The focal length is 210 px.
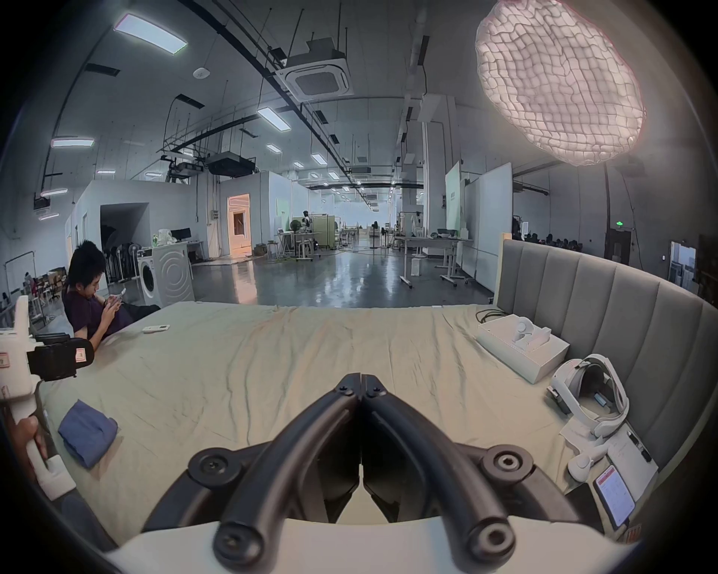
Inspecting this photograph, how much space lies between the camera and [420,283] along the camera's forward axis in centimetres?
337.1

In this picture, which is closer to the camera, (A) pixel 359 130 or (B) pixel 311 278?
(B) pixel 311 278

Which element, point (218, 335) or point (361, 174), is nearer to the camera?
point (218, 335)

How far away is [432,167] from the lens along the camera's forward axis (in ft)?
17.202

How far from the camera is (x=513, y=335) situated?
22.51 inches

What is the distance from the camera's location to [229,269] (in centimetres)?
489.4

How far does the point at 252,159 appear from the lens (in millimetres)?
6224

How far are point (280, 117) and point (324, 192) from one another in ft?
11.807

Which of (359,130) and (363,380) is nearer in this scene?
(363,380)

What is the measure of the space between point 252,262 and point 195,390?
595.6 centimetres

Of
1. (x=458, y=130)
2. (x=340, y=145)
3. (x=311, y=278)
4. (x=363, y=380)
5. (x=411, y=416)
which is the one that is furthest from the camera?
(x=340, y=145)

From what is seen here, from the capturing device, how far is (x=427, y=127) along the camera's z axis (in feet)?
15.940

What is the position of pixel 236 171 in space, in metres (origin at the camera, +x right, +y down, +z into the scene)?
(-4.245, -4.040, 5.915)

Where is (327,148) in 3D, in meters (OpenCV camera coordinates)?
(-1.055, -4.758, 6.240)

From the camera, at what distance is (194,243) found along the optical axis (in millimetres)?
5978

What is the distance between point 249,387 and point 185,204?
27.942 feet

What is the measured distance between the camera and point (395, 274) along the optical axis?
13.275 feet

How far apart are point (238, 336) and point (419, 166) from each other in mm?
7778

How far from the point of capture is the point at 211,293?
3.081m

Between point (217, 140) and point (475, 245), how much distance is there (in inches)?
327.49

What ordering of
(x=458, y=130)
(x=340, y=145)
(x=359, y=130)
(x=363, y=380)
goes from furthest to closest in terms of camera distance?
(x=340, y=145), (x=359, y=130), (x=458, y=130), (x=363, y=380)

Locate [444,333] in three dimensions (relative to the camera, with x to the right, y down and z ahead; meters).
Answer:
(0.329, 0.174, 0.760)

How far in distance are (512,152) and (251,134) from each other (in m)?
8.786
